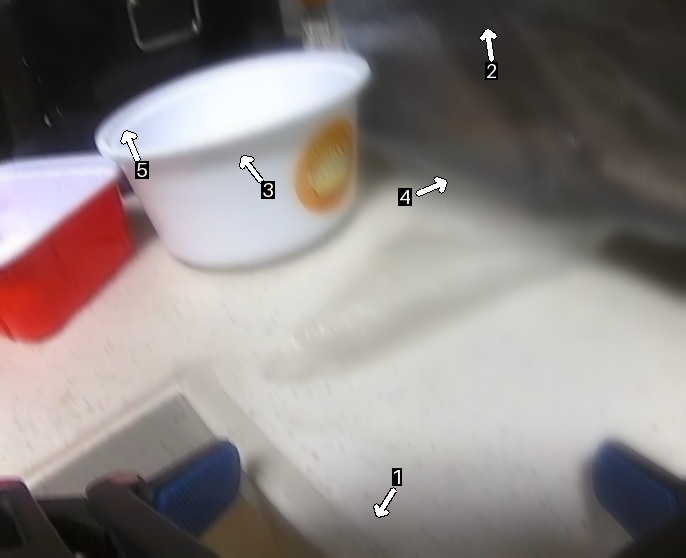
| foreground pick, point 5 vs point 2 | point 2 |
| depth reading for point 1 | 6.0 in |
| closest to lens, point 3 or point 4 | point 3 |
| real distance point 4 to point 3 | 4.4 in |
